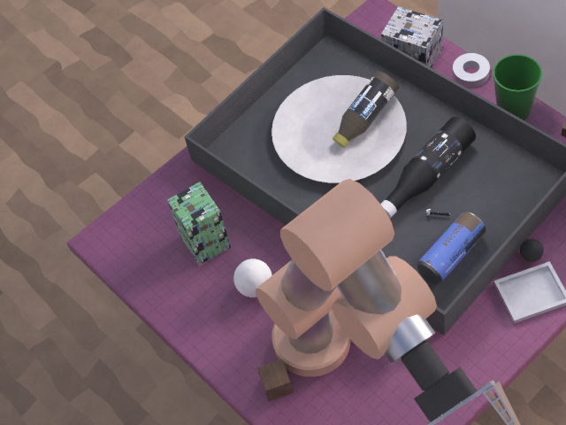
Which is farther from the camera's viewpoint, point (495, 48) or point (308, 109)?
point (495, 48)

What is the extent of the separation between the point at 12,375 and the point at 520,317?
58.03 inches

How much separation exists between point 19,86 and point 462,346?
6.450 feet

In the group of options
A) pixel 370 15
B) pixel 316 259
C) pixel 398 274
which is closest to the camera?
pixel 316 259

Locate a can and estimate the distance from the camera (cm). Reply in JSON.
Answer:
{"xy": [451, 247], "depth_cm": 185.9}

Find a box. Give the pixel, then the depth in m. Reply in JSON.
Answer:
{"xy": [199, 223], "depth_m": 1.868}

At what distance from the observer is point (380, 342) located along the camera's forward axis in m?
1.477

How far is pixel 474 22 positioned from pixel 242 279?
93.8 cm

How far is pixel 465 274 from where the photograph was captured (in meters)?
1.887

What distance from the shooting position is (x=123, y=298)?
6.385ft

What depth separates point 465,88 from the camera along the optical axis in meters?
2.017

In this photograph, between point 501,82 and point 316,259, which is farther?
point 501,82

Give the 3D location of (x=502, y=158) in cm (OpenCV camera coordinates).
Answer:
(40.4, -9.8, 200.9)

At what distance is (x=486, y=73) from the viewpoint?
6.895 feet

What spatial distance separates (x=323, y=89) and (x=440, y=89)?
0.228 m

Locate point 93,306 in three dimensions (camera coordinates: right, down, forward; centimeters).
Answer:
(-49.9, 24.8, 287.3)

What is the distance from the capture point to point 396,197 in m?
1.936

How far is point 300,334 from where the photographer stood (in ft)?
5.516

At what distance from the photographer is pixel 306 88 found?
83.73 inches
